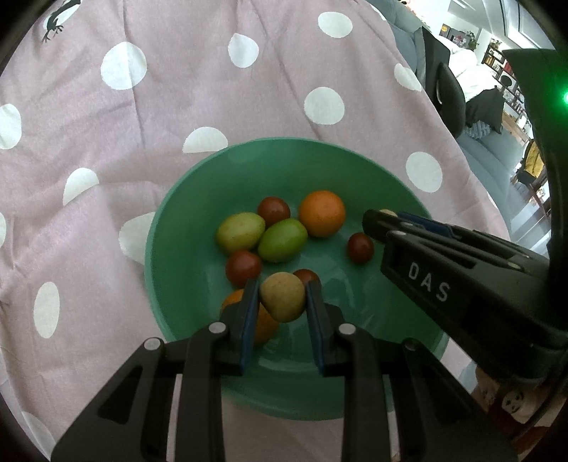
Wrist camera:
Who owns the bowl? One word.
Unknown
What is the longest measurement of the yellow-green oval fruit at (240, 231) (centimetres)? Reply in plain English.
Physically, the yellow-green oval fruit at (240, 231) is about 4cm in length.
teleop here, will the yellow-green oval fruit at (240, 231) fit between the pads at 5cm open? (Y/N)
Y.
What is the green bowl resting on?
The green bowl is on a pinkish-grey cloth with white dots.
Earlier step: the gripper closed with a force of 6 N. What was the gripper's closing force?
6 N
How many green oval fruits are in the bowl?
Two
